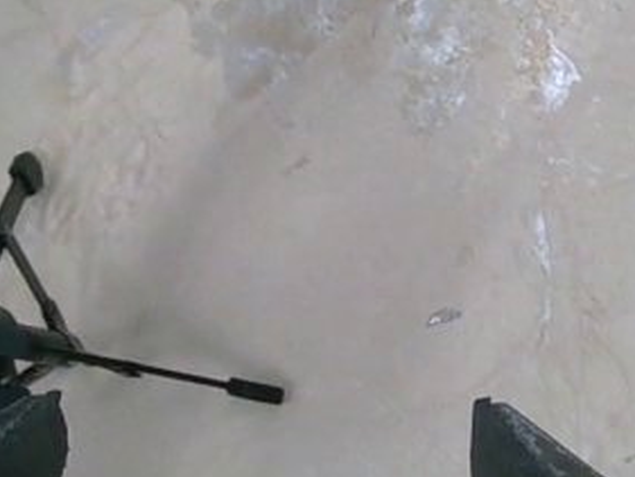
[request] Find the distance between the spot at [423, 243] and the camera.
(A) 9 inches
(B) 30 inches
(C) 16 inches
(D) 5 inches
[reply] (C) 16 inches
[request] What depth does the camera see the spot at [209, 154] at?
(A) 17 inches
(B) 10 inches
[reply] (A) 17 inches
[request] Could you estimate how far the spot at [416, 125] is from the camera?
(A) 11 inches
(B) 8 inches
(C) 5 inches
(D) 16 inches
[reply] (D) 16 inches
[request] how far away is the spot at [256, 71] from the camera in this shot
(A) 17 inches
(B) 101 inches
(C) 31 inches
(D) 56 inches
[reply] (A) 17 inches
